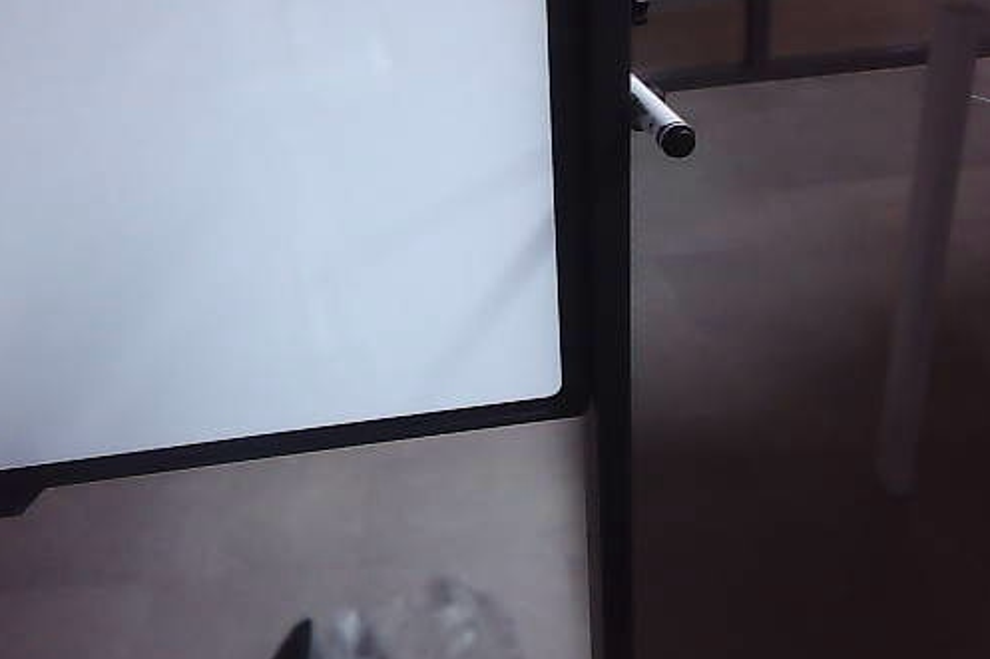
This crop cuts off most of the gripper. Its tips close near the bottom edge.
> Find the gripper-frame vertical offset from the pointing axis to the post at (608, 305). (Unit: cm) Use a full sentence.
The up/down offset of the post at (608, 305) from the tool axis, in the gripper frame, is 19.3 cm down.
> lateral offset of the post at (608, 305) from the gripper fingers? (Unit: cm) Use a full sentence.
The sideways correction needed to align the end effector with the post at (608, 305) is 10.6 cm to the right.
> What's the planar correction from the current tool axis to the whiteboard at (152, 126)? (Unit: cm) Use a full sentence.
Aligning the claw with the whiteboard at (152, 126) in the gripper frame takes 13.1 cm to the left and 8.8 cm down.
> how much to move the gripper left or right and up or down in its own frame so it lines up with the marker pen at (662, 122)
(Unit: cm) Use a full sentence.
In the tool frame, pointing the fingers straight at the marker pen at (662, 122) calls for a shift of 12.2 cm to the right and 8.7 cm down.
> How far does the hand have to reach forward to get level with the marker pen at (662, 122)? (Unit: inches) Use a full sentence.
Along the gripper's pointing direction, the marker pen at (662, 122) lies ahead of the fingertips by 14.4 in.
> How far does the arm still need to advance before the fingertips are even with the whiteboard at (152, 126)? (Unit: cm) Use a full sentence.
The forward distance from the fingertips along the gripper's axis to the whiteboard at (152, 126) is 35.8 cm.
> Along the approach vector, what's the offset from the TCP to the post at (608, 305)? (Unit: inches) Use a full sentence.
The approach depth from the fingertips to the post at (608, 305) is about 14.2 in.
